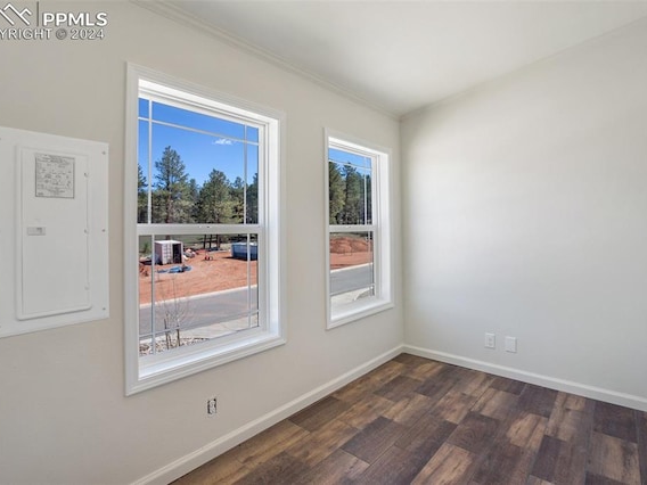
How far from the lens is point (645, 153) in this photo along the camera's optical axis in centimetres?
218

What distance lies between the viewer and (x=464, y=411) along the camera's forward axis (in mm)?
2326

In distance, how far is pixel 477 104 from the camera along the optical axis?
2941 mm

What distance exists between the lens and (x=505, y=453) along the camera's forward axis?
73.2 inches

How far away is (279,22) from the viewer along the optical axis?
6.38 feet

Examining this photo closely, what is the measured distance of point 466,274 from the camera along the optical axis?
10.0ft

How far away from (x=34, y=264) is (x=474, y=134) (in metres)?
3.30

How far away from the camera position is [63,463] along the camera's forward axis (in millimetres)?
1416

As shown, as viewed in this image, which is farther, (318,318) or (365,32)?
(318,318)

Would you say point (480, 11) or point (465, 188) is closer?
point (480, 11)

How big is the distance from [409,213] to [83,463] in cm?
317

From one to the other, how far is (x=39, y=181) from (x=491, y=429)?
9.41 ft

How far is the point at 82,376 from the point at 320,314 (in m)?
1.55

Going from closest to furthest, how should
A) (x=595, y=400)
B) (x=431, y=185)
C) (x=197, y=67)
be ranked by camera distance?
(x=197, y=67), (x=595, y=400), (x=431, y=185)

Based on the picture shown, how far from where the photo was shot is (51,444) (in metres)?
1.39

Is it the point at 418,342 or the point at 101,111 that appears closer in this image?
the point at 101,111

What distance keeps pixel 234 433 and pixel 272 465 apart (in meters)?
0.33

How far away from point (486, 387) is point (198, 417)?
2.28 metres

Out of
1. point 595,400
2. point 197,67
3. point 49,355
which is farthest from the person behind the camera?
point 595,400

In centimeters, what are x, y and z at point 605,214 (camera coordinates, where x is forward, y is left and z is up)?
(233, -211, 21)

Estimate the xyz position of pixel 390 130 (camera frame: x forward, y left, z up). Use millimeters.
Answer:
(3390, -719, 1206)

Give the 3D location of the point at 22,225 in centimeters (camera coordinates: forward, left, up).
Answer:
(133, 125, 7)

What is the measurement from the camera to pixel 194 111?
199 cm
